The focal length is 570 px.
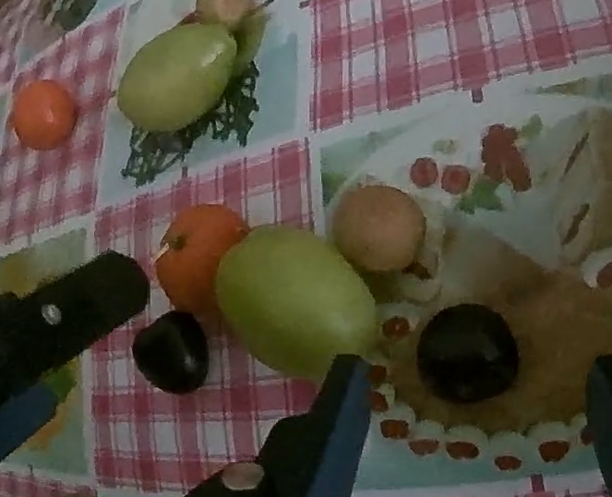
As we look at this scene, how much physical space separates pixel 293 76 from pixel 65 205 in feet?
0.471

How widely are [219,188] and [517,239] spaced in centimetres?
11.5

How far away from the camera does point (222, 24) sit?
0.222 meters

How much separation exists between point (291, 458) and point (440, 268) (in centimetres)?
9.2

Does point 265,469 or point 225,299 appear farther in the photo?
point 225,299

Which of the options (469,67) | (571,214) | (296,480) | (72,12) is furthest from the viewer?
(72,12)

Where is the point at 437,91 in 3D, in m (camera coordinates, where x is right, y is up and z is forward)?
(0.041, 0.051, 0.176)

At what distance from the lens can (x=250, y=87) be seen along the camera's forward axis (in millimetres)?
221

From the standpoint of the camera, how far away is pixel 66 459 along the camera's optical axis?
0.782 ft

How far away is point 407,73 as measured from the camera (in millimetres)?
183

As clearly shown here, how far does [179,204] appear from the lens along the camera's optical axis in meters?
0.227

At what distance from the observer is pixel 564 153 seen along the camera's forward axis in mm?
149

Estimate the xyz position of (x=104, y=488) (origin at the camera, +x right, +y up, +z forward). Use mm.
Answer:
(-93, -101, 221)

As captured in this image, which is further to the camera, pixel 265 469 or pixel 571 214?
pixel 571 214

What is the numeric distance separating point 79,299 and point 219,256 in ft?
0.174

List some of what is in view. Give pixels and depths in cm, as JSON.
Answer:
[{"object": "green mango", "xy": [296, 301], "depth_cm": 14.9}]

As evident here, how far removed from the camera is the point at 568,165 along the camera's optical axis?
0.486ft

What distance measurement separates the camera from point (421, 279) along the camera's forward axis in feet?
0.544
